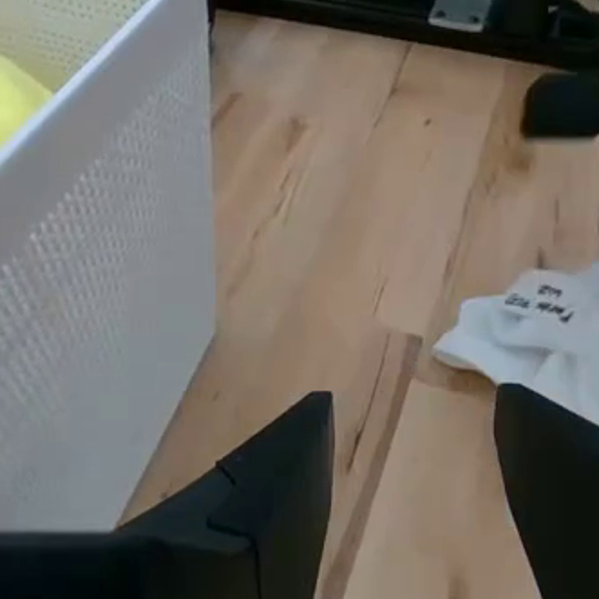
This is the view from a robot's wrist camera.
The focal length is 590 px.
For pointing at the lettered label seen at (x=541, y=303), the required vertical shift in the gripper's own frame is down.
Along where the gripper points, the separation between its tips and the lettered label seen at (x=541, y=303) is 23.4 cm.
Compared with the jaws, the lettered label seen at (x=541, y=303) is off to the right.
